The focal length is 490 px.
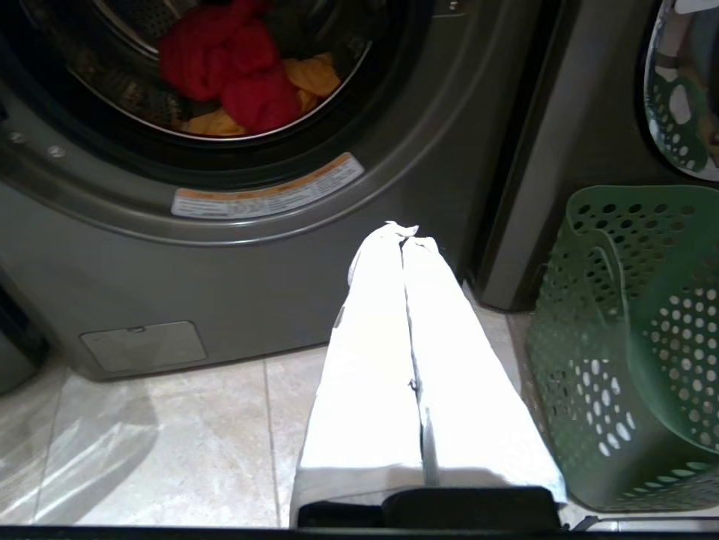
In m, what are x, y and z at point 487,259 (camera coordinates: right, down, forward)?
(0.220, -0.018, 0.842)

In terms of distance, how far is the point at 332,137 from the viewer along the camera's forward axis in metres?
0.595

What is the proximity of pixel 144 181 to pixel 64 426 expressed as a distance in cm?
45.0

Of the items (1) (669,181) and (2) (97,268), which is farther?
(1) (669,181)

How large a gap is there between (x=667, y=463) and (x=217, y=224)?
1.890 feet

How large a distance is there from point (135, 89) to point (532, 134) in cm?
65.3

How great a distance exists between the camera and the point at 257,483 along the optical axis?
0.707 metres

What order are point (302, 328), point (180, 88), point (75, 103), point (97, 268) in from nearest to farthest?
point (75, 103) < point (97, 268) < point (180, 88) < point (302, 328)

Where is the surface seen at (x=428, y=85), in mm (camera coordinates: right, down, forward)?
(81, -217, 578)

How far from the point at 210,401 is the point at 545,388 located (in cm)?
53.4

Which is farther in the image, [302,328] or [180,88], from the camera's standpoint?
[302,328]

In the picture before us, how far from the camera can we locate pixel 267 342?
804mm

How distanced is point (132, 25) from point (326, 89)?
1.396 feet

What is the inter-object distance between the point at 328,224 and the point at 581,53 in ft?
1.179

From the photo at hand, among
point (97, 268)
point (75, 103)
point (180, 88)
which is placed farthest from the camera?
point (180, 88)

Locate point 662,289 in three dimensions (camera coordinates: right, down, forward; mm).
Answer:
(504, 32, 810)

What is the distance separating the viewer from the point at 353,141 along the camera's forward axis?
605mm

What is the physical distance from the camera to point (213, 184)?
0.594m

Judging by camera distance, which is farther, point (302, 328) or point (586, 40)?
point (302, 328)

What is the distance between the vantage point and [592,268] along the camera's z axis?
58.7cm

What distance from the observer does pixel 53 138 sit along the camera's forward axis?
508 millimetres

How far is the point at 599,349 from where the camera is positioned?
562 mm

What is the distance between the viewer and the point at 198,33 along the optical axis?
674 mm
